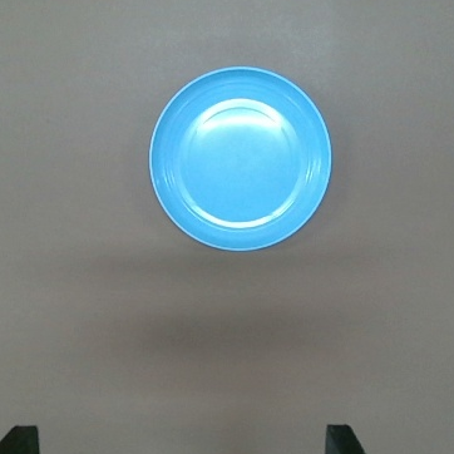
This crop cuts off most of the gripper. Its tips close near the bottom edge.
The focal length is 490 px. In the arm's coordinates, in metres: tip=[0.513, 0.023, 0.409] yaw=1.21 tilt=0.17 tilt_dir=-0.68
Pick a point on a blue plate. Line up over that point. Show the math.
Blue plate: at (238, 159)
Going straight down, the gripper lands at: (224, 217)
Offset right in the picture ≈ 0.017 m
Offset up in the picture ≈ 0.065 m
Picture right, in the arm's axes = (cos(yaw), sin(yaw)) = (cos(1.21), sin(1.21)) = (0.353, 0.936)
Picture up, in the arm's axes = (-sin(yaw), cos(yaw)) = (-0.936, 0.353)
Move = offset right * picture right + offset up * picture up = 0.017 * (0.353, 0.936) + 0.065 * (-0.936, 0.353) = (-0.055, 0.039) m
Target = tip + move = (0.513, 0.023) + (-0.055, 0.039) = (0.458, 0.062) m
Length of the move = sqrt((-0.055)^2 + 0.039^2) = 0.067 m
Lined up before moving (within 0.02 m)? 0.067 >= 0.02, so no
